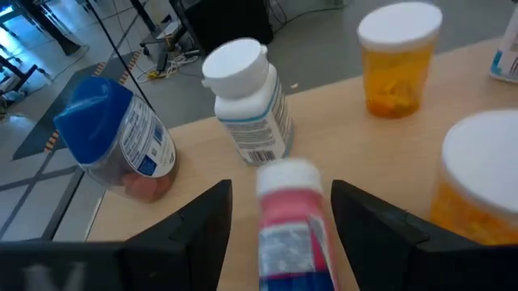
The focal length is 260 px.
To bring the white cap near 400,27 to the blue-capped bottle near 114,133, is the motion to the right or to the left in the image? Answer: Left
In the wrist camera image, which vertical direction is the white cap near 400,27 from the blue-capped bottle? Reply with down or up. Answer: Up
